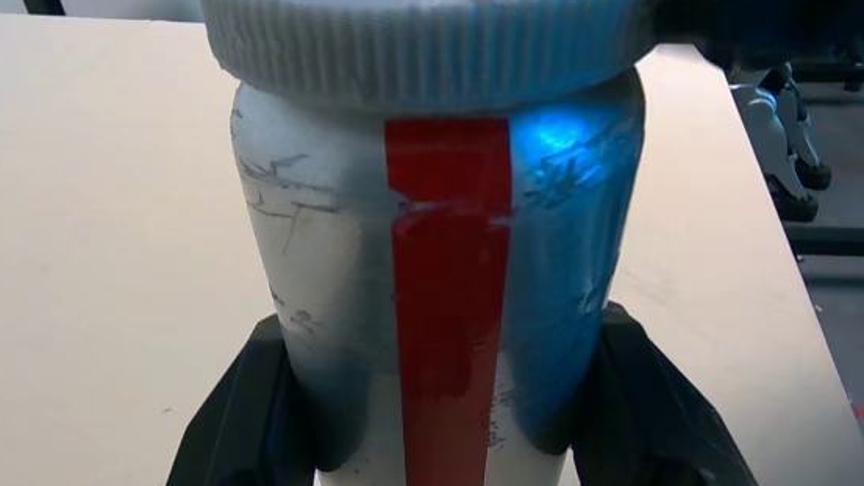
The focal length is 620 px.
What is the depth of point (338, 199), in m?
0.063
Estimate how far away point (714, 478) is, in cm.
7.0
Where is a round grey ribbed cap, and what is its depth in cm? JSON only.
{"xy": [399, 13], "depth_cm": 5.2}
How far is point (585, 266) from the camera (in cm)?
7.3
